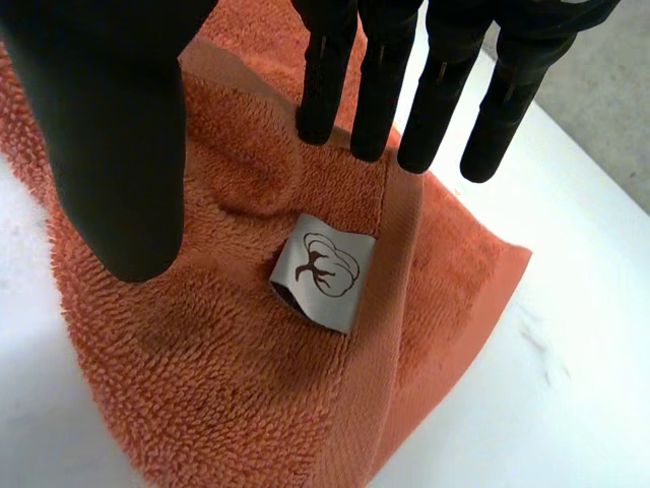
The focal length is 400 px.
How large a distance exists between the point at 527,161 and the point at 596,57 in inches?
8.46

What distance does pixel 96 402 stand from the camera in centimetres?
11.5

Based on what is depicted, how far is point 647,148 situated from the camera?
463mm

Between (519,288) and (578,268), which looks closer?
(519,288)

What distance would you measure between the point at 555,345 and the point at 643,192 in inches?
14.84

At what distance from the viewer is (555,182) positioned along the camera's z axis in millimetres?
377

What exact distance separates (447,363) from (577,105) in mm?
474

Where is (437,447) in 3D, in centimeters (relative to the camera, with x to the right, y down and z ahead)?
(4.5, 8.0, 15.4)

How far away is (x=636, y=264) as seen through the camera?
1.178ft

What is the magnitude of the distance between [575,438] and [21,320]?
23.6cm

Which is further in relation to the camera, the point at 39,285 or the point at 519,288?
the point at 519,288

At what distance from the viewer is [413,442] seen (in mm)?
151

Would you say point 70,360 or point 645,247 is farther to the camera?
point 645,247

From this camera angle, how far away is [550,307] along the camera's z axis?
0.25 meters

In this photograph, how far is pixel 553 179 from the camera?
37.9cm

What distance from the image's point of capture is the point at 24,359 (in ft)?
0.36

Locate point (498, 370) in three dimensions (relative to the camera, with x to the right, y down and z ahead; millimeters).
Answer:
(86, 63, 193)

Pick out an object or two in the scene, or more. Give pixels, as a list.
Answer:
- small white tag [327,265]
